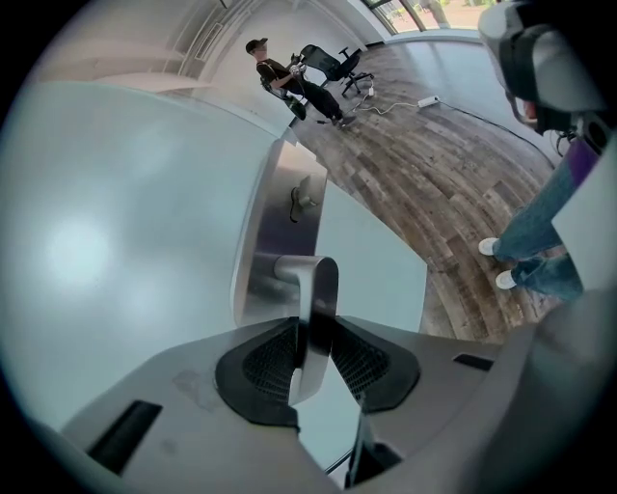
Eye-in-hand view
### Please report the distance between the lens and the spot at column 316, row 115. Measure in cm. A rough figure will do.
256 centimeters from the camera.

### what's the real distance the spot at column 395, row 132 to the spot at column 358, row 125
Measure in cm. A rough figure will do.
64 centimeters or so.

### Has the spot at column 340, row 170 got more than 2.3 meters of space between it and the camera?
No

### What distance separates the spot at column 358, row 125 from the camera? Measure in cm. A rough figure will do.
150 centimeters from the camera.

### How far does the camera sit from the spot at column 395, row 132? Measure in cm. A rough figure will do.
Close to 108 centimeters.

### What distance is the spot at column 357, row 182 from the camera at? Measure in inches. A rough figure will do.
Close to 52 inches.

